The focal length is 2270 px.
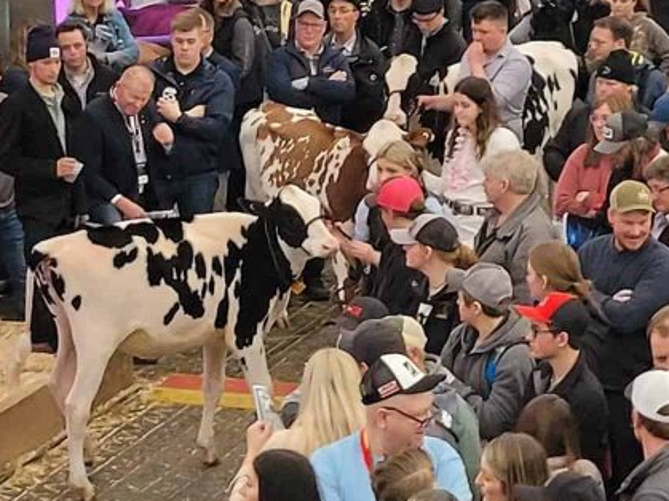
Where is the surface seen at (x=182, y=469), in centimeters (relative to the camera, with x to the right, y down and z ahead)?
(-78, 113, 1170)

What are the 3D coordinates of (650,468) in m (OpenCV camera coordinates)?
(1.02, 0.70, 7.32)

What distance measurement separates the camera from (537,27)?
16064mm

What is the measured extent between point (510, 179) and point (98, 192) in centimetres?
326

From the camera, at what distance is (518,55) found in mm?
13505

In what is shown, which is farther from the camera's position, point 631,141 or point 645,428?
point 631,141

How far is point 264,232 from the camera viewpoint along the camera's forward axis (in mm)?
11394

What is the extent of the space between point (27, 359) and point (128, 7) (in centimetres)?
683

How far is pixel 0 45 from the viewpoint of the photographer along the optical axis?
54.4 ft

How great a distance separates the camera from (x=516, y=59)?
529 inches

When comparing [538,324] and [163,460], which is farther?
[163,460]

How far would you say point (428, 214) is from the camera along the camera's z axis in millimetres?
10189

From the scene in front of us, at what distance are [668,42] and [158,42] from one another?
3.87m

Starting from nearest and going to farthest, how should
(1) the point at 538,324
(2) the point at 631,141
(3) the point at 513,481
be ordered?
(3) the point at 513,481 < (1) the point at 538,324 < (2) the point at 631,141

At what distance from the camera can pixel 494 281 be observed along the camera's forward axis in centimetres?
886

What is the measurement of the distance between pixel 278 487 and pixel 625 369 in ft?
9.38

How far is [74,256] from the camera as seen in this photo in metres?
11.0

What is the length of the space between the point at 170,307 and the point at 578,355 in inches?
124

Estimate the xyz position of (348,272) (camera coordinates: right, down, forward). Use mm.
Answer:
(84, 126, 13304)

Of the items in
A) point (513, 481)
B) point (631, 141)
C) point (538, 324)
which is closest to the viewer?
point (513, 481)

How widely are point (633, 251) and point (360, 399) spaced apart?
7.69 ft

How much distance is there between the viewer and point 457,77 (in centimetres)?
1367

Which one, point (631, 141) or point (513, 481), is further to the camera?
point (631, 141)
